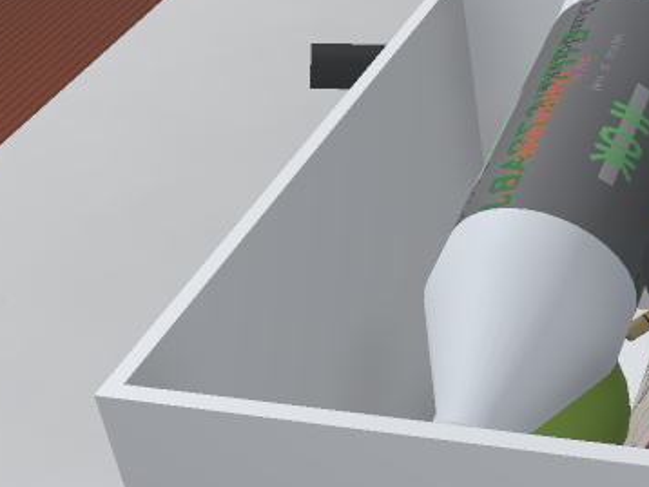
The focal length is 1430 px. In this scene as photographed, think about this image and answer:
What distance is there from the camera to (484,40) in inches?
24.49

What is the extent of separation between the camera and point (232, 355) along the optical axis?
0.45 metres

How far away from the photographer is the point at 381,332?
1.833 ft

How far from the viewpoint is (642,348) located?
2.097 ft

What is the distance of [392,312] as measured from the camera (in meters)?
0.57

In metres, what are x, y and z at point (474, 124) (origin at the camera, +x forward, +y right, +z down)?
(0.640, 0.067, -0.054)

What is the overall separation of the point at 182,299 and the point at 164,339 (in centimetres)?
1.8

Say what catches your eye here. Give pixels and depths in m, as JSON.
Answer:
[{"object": "bottle", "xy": [571, 201], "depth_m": 0.452}]

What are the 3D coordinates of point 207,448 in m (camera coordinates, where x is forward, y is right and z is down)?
(0.385, -0.031, 0.055)

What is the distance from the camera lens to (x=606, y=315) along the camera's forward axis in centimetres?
43.9

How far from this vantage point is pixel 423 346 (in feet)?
1.98

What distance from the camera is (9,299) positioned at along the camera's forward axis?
0.78 m
